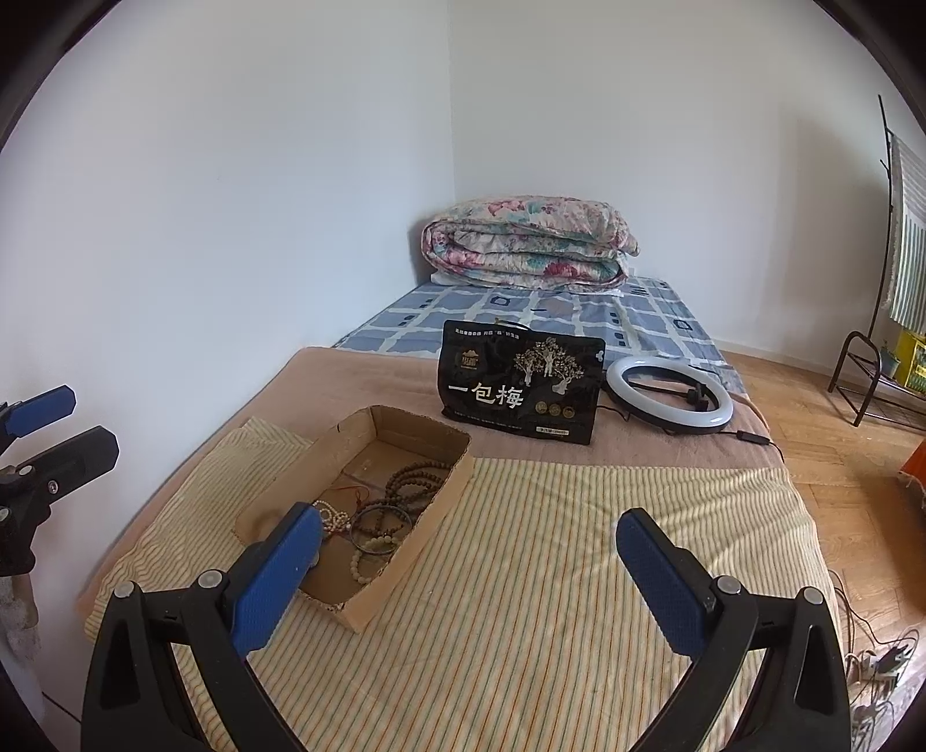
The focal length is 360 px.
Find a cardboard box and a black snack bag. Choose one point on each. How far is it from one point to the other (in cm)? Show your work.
Cardboard box: pixel (374, 442), depth ≈ 49.7 cm
Black snack bag: pixel (503, 377), depth ≈ 50.4 cm
Gap across the image ≈ 20.6 cm
Depth gap = 50.4 - 49.7 = 0.7 cm
Total distance = sqrt(gap across the image^2 + depth gap^2) = sqrt(20.6^2 + 0.7^2) = 20.6 cm
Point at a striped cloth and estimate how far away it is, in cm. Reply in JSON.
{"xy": [519, 636], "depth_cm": 27.0}
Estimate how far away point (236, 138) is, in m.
0.417
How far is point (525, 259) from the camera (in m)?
1.138
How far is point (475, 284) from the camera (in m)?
1.215
